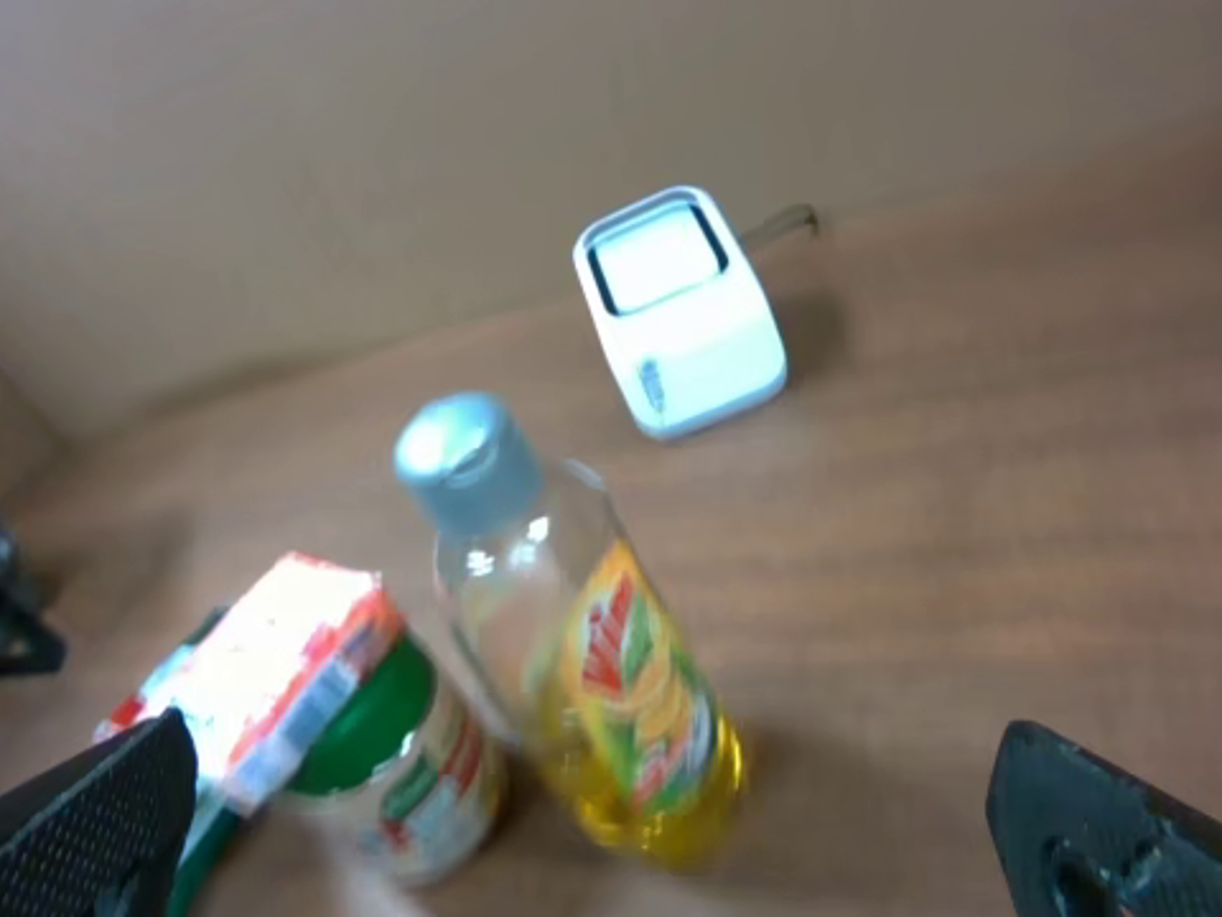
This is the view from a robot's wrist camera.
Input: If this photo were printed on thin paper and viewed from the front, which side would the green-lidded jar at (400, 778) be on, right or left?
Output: left
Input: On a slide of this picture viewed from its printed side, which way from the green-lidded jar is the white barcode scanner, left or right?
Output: right
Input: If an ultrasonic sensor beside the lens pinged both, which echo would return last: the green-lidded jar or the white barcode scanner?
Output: the white barcode scanner
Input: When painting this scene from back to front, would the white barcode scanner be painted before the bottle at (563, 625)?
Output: yes
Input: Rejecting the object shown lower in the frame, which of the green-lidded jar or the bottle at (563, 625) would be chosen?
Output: the bottle
